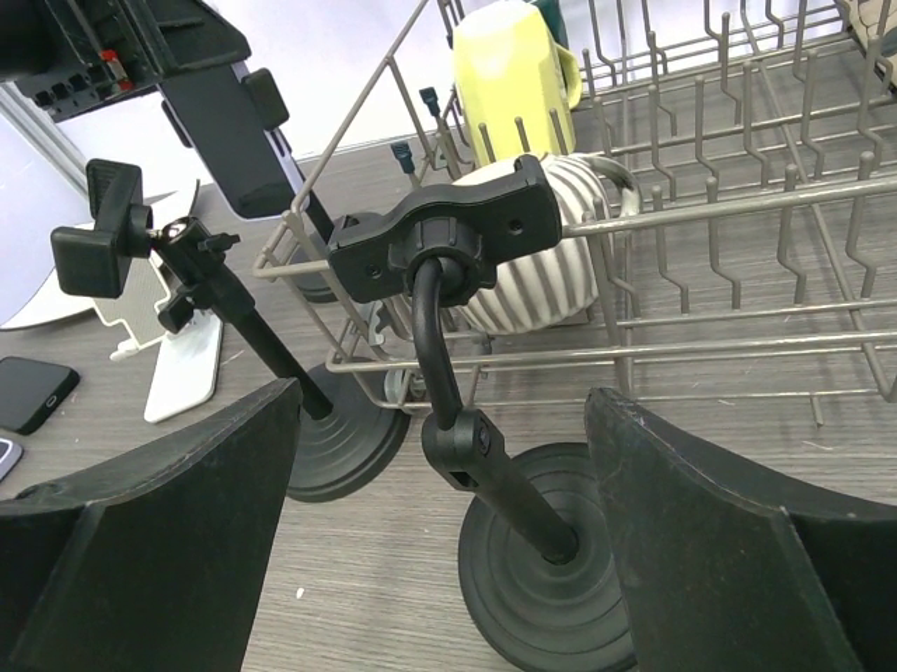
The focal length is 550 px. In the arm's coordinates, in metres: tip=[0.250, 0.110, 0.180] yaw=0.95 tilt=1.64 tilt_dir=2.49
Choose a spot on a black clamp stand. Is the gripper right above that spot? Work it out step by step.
Black clamp stand: pixel (540, 587)
Spot straight below the gripper: (456, 426)
Gap right in the image: about -0.009 m (as if seen from straight overhead; perspective puts the point's pixel right of the landing spot)
Gap up in the image: about 0.002 m
Image right, in the arm's axes = (cos(yaw), sin(yaw)) = (cos(0.95), sin(0.95)) = (0.582, 0.813)
Image up, in the arm's axes = (-sin(yaw), cos(yaw)) = (-0.813, 0.582)
Move = gap right * image right + gap up * image up = -0.009 * (0.582, 0.813) + 0.002 * (-0.813, 0.582) = (-0.007, -0.006) m
Target = tip + move = (0.250, 0.110) + (-0.007, -0.006) = (0.243, 0.104) m
Length of the move = sqrt((-0.007)^2 + (-0.006)^2) = 0.009 m
Lined up (within 0.02 m)? 0.009 < 0.02, so yes
